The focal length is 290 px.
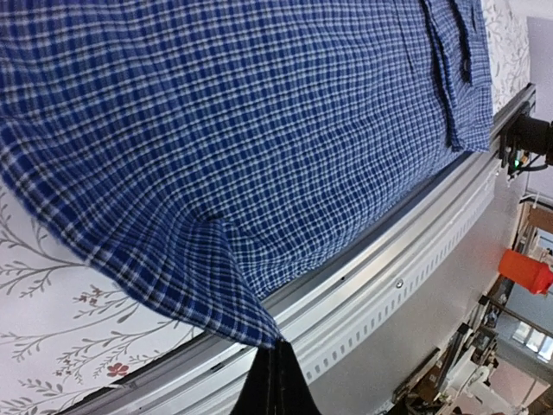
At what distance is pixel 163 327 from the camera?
0.516ft

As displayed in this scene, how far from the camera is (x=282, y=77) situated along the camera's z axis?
14.3 centimetres

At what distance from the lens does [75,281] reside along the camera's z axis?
0.399 feet

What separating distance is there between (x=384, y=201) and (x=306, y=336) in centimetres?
12.9

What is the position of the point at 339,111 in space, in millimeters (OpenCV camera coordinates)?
(39, -56, 168)

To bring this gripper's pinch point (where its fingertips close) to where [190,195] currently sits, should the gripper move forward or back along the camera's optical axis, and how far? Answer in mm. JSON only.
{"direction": "forward", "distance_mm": 46}

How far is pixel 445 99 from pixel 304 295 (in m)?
0.199

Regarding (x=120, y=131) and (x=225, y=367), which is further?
(x=225, y=367)

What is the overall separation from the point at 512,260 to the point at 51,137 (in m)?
0.952

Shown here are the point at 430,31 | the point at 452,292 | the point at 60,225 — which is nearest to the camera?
the point at 60,225

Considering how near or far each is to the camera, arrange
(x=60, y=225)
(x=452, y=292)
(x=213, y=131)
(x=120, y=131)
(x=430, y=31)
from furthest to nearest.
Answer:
(x=452, y=292) → (x=430, y=31) → (x=213, y=131) → (x=120, y=131) → (x=60, y=225)

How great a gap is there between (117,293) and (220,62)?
128 millimetres

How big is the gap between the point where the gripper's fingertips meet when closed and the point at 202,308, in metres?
0.032

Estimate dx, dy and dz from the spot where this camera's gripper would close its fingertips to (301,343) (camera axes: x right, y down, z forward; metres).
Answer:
(0.024, 0.067, 0.138)

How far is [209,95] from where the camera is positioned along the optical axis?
0.423 feet

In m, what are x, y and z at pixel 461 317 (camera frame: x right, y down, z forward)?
(0.443, 0.268, 0.562)

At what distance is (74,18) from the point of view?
8.3 cm

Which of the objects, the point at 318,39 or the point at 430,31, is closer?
the point at 318,39

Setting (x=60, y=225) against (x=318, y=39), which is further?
(x=318, y=39)

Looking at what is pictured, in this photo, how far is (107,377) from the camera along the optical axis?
14.5 centimetres

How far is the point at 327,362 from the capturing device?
266 millimetres

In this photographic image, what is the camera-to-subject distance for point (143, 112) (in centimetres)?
11.6

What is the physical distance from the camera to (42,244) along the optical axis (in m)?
0.108

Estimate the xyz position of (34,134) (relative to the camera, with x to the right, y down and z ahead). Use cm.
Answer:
(-9.4, -2.7, 8.7)

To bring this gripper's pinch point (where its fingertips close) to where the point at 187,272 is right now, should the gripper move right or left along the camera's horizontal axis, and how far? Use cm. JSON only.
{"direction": "left", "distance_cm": 3.6}

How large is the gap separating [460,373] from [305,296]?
90.6 centimetres

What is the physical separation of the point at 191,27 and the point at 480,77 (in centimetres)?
28.3
